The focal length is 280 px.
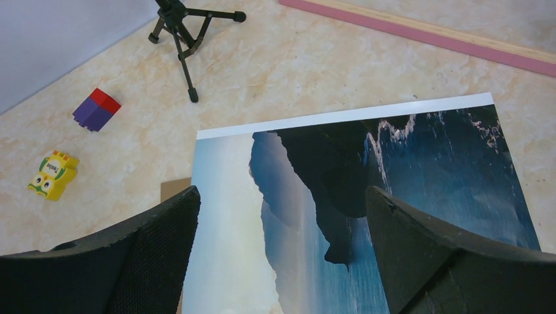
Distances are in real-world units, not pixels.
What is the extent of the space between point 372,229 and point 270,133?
0.904 feet

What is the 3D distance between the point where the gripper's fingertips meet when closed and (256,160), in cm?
24.0

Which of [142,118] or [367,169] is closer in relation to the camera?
[367,169]

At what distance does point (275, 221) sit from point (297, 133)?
0.12 meters

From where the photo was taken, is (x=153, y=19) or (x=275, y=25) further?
(x=153, y=19)

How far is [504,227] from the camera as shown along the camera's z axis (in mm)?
300

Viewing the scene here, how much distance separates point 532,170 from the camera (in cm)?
31.6

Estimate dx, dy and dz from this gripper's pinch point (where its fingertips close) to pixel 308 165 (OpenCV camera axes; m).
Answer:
(0.033, -0.008, 0.219)

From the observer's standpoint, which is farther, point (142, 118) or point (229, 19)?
point (229, 19)

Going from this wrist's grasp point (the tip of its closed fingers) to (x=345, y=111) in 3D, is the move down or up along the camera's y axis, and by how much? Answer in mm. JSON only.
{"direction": "up", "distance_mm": 81}

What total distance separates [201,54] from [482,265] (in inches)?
19.28

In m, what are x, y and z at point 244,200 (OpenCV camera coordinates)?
(-0.049, 0.057, 0.370)

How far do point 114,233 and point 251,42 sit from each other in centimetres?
43.0

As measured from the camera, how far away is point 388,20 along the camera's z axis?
414 mm

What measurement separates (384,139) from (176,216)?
303 millimetres

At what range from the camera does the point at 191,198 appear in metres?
0.13

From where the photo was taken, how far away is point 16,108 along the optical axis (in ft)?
1.71

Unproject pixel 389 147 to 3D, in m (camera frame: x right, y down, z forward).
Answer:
(0.134, -0.012, 0.355)

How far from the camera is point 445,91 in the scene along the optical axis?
0.37 metres

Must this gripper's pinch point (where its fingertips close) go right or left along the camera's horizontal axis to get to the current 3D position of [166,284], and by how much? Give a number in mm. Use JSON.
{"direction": "left", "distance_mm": 43}

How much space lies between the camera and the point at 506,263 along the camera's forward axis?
0.182ft

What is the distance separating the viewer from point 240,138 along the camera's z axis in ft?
1.32

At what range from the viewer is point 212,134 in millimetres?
416

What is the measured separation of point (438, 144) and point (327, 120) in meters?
0.14

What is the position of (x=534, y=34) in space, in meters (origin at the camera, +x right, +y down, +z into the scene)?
(0.330, -0.160, 0.367)

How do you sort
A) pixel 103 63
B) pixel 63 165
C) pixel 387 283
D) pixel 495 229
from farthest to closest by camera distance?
pixel 103 63 → pixel 63 165 → pixel 495 229 → pixel 387 283

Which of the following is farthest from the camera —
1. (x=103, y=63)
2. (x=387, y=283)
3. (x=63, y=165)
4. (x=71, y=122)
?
(x=103, y=63)
